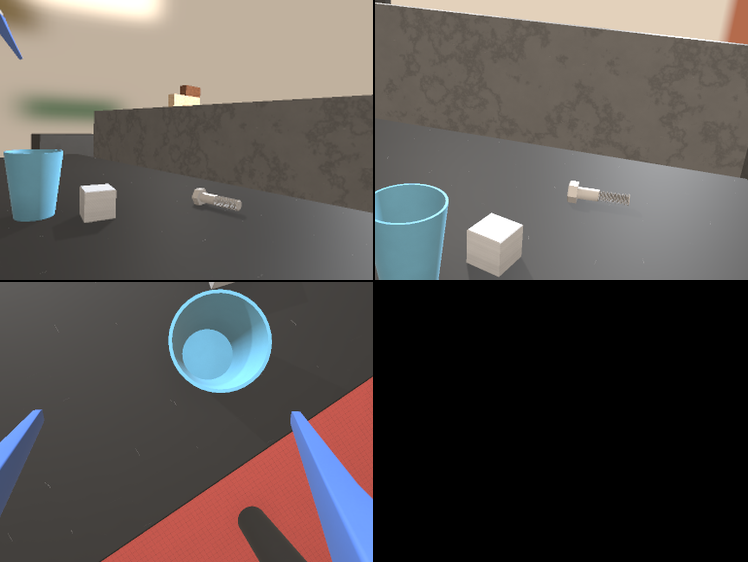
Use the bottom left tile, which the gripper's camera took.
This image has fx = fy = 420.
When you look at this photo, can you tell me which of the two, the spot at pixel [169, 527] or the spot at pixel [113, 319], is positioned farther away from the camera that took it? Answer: The spot at pixel [169, 527]
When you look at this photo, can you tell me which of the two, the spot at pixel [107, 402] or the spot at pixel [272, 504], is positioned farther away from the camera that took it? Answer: The spot at pixel [272, 504]
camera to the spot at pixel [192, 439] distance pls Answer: 466mm
